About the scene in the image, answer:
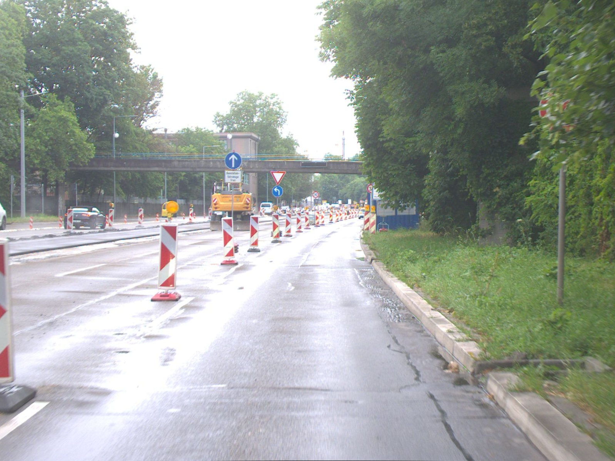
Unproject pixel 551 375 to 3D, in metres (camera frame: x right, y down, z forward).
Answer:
(1.94, 1.14, 10.45)

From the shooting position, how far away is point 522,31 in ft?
110

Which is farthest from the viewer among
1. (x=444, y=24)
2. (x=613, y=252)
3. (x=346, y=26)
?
(x=346, y=26)

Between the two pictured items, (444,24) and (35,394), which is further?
(444,24)

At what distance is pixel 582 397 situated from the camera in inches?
368

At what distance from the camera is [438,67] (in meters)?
35.7

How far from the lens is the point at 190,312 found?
1872 cm

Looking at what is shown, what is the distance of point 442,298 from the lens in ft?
65.0

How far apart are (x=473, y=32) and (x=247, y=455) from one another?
85.4ft

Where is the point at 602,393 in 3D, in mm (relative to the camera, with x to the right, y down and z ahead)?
(2045, 1123, 9110)

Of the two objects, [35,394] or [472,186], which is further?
[472,186]

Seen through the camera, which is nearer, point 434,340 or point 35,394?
point 35,394

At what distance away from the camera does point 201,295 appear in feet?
71.9

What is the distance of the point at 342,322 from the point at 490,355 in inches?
231

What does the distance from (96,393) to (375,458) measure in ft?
10.7

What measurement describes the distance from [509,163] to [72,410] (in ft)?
80.9

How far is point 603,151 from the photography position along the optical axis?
353 inches

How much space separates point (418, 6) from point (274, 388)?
878 inches

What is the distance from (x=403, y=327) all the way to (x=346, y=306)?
3564 millimetres

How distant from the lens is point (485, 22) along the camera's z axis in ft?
101

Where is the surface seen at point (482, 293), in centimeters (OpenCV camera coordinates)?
(236, 84, 1775)

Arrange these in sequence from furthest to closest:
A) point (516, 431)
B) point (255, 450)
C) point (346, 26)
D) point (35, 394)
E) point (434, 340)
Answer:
point (346, 26)
point (434, 340)
point (35, 394)
point (516, 431)
point (255, 450)

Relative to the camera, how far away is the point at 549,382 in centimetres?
1014
